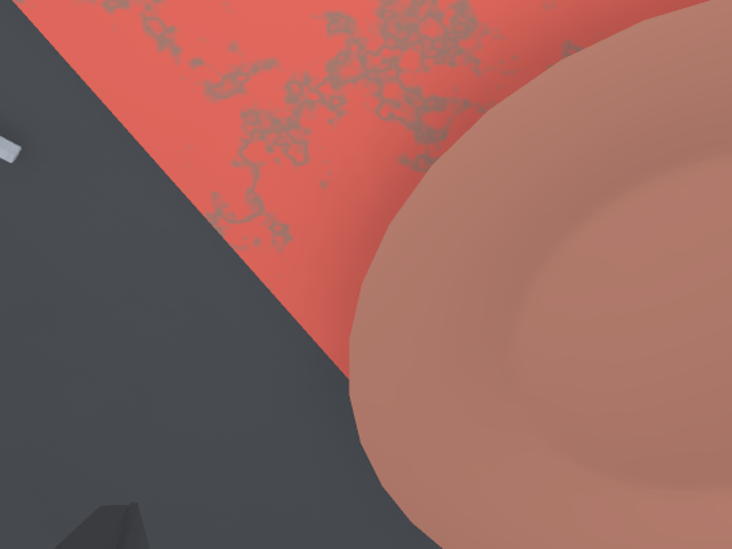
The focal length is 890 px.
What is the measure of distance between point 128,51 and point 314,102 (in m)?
0.043

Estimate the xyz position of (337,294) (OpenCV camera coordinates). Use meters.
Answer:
(-0.008, 0.005, 0.246)

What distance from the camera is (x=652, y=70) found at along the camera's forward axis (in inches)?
7.48

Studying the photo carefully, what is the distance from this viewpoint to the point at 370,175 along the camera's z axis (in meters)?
0.225

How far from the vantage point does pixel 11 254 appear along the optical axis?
24.5 cm

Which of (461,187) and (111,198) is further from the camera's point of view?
(111,198)

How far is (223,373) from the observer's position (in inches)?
10.49

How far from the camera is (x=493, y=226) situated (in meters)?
0.218

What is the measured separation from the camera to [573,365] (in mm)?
253

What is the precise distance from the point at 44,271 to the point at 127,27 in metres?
0.077

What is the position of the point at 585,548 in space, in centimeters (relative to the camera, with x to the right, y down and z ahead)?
(7.1, 8.9, 28.6)

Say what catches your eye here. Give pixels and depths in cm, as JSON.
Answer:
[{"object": "plate", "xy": [700, 293], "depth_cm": 23.7}]

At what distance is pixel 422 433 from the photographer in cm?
25.6

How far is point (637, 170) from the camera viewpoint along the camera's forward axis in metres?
0.214

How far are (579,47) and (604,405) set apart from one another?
0.362 feet

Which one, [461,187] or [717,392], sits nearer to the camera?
[461,187]

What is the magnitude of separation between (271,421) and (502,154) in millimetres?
120
